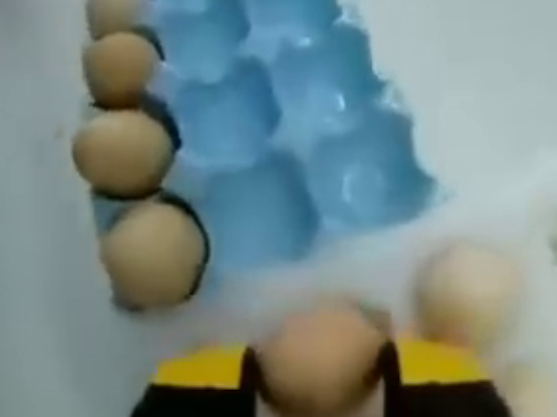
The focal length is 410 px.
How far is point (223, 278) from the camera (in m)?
0.151
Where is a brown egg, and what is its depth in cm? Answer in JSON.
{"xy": [317, 362], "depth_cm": 9.9}
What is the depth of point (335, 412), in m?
0.094
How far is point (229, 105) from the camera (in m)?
0.188
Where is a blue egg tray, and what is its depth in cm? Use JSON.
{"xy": [296, 158], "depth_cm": 16.5}
